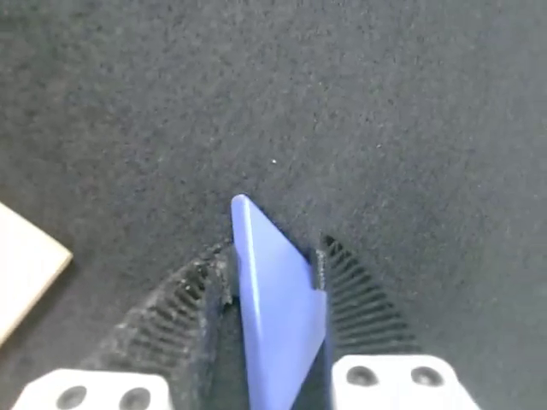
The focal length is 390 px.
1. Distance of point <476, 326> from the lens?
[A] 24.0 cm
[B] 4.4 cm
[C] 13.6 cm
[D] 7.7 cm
[C] 13.6 cm
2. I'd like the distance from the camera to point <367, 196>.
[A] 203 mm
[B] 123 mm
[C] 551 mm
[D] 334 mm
[B] 123 mm
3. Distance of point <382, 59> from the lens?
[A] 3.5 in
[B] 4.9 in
[B] 4.9 in
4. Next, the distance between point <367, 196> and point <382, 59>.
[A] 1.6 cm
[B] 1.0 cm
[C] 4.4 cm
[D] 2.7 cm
[C] 4.4 cm
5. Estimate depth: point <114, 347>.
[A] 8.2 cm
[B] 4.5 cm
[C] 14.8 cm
[A] 8.2 cm
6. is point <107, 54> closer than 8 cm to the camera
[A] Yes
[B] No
[B] No
